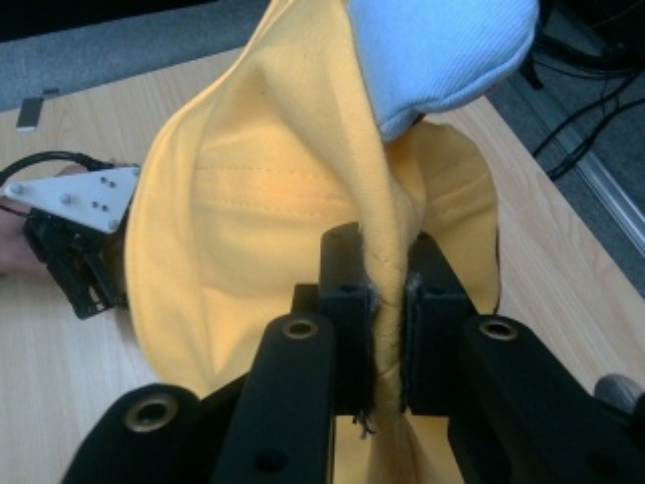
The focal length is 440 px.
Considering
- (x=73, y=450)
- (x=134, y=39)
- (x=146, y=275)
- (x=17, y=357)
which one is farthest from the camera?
(x=134, y=39)

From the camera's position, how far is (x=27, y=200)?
0.283 m

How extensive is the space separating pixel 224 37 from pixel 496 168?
115.1 cm

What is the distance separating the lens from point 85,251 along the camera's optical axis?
352 mm

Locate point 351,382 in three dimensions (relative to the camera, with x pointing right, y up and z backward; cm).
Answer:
(0.5, -2.6, -8.1)

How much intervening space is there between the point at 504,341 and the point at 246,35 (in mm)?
1484

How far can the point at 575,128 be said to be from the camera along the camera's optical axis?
1.271m

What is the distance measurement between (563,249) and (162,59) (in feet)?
4.158

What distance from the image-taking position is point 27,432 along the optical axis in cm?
36.0

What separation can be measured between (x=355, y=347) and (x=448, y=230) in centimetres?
7.5

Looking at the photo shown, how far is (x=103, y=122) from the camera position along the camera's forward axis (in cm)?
51.2

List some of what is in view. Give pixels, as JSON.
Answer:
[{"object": "yellow hat", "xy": [248, 212]}]

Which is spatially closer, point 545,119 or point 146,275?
point 146,275

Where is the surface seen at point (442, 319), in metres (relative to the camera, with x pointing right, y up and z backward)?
(0.021, -0.014, -0.077)

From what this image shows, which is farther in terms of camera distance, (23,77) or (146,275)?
(23,77)

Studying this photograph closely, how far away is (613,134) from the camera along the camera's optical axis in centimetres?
126.4

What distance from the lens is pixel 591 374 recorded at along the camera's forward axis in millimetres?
388

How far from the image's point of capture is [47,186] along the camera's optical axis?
29.4 centimetres
